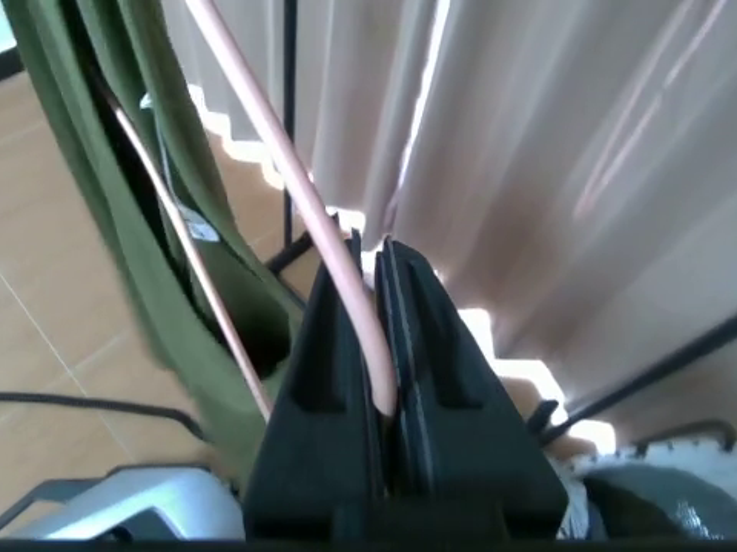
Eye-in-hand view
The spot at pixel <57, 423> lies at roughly 1096 mm from the camera.
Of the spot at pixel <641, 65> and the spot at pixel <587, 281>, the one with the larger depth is the spot at pixel <587, 281>.
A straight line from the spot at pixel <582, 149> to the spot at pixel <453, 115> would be 241 mm long.
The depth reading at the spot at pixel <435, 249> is 1224 mm.
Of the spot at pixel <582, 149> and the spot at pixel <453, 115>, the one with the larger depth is the spot at pixel <453, 115>.
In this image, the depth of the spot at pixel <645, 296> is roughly 863 mm.
